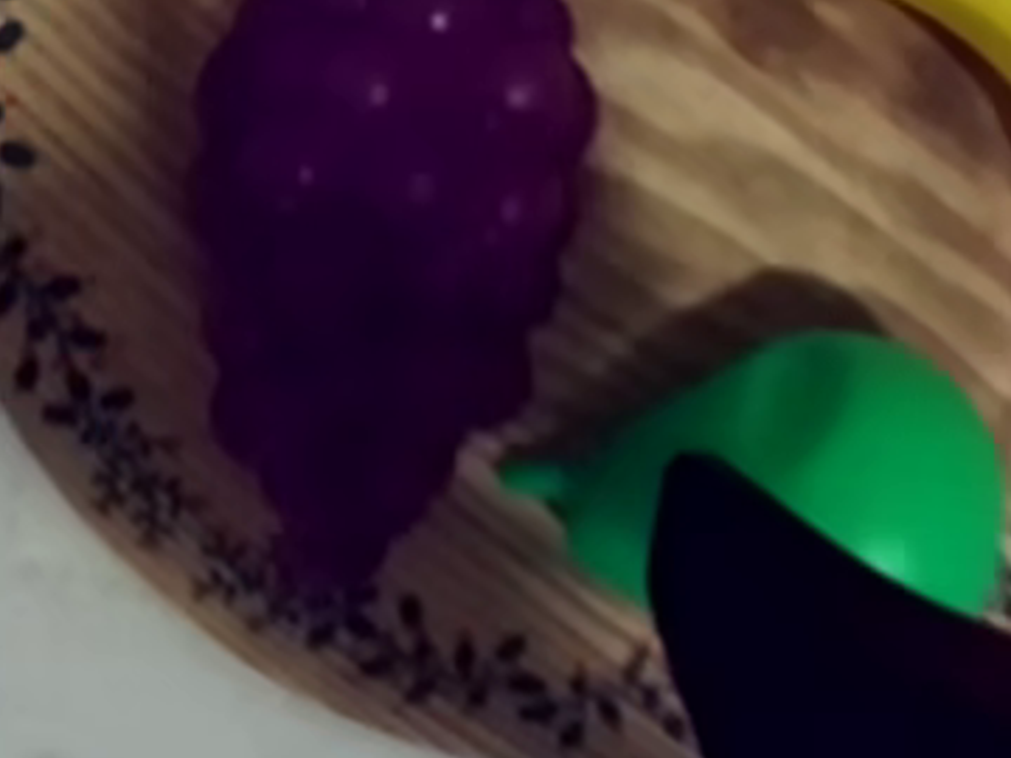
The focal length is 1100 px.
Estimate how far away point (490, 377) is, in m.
0.17
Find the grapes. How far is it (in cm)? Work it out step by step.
Pixel: (388, 231)
Edges: (196, 225), (579, 190)
Size in pixels = √((579 - 196)² + (225 - 190)²) = 385 px
Physical size ≈ 5.9 cm
Depth = focal length · physical size / size in pixels = 1100 · 5.9 / 385 = 16.9 cm
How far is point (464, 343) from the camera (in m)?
0.16
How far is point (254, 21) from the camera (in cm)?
15.7
